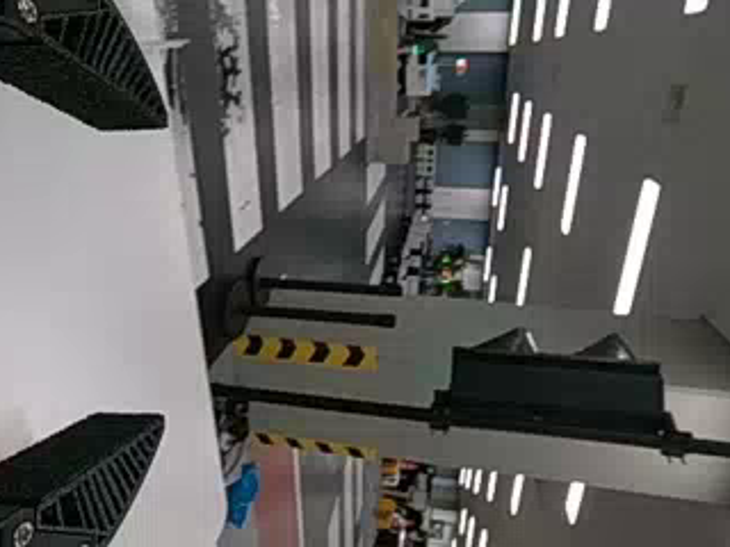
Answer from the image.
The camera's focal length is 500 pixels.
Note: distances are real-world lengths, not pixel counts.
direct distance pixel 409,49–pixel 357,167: 365.4 centimeters.
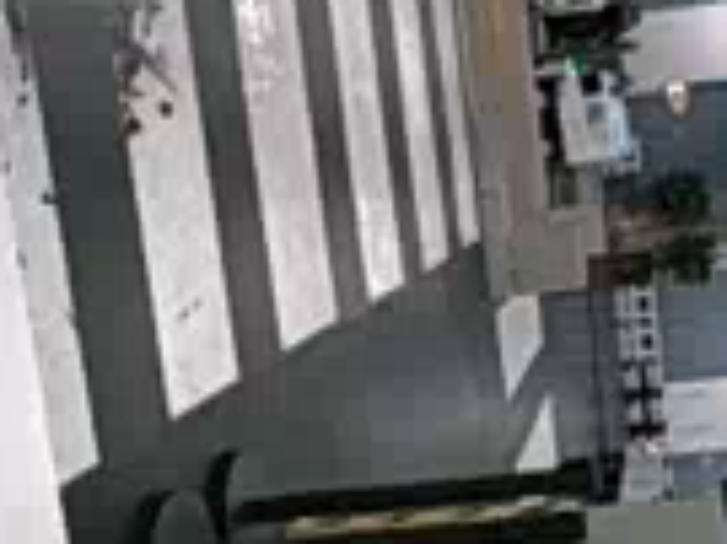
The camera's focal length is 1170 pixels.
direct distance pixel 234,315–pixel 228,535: 55.2 centimeters.
